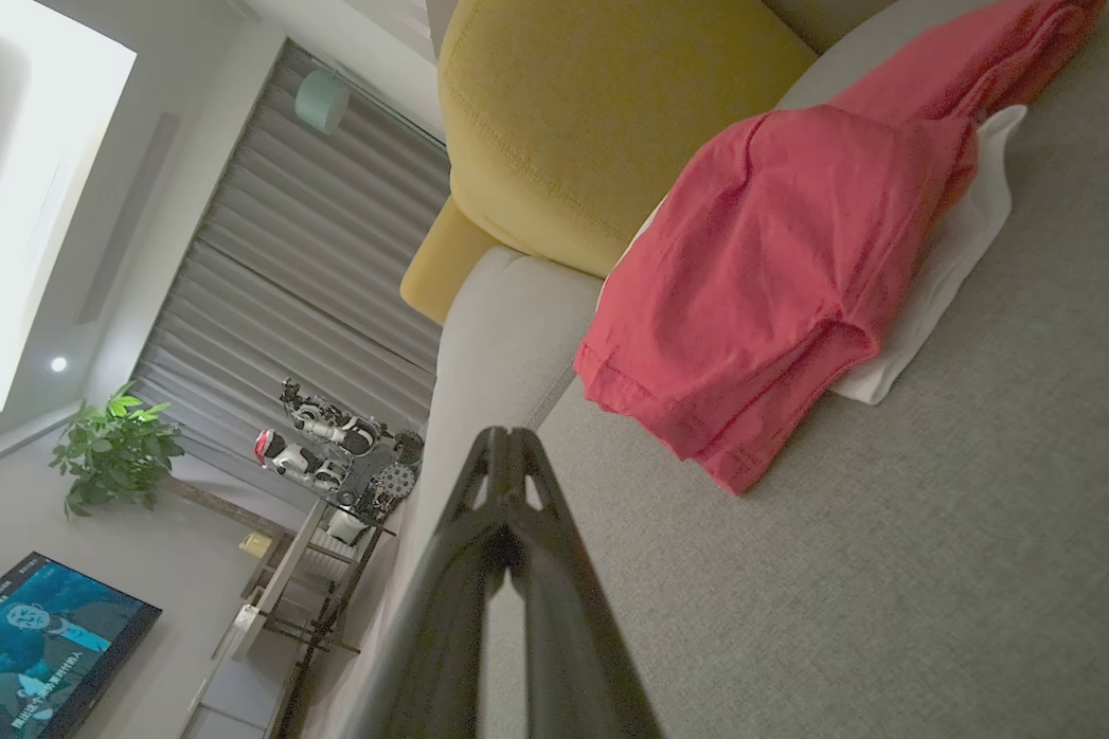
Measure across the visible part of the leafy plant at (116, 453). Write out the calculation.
Real span ≈ 71.9 cm
Endpoints: (82, 516), (142, 405)
Span in the image = √((142 − 82)² + (516 − 405)²) = 126 px
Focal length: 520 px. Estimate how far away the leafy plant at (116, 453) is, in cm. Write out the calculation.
Distance from the camera = focal length × real span ÷ span in the image = 520 × 71.9 ÷ 126 = 296.7 cm
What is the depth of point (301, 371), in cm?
385.1
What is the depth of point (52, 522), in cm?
282.6
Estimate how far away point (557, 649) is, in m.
0.063
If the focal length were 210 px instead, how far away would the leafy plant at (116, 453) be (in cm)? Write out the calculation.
Distance from the camera = focal length × real span ÷ span in the image = 210 × 71.9 ÷ 126 = 119.8 cm
